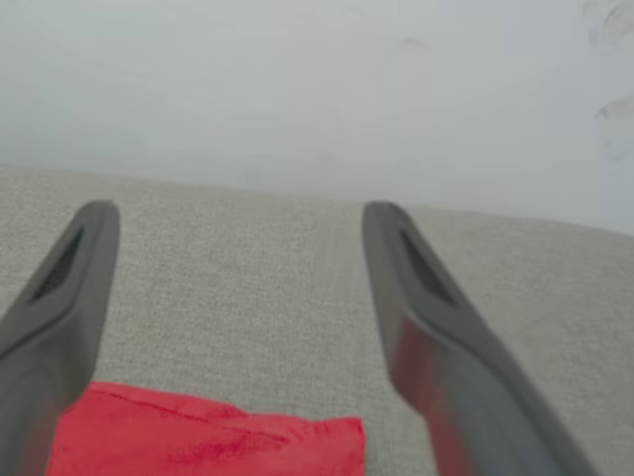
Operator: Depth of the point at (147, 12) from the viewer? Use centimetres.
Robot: Roughly 57.5 cm.
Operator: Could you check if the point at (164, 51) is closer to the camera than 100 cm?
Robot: Yes.
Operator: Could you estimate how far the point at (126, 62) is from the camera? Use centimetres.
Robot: Roughly 60.6 cm.
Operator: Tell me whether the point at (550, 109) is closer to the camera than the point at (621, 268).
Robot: No.
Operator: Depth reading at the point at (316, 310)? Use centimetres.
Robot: Roughly 35.9 cm.
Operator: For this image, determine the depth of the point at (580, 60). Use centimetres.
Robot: Roughly 59.5 cm.
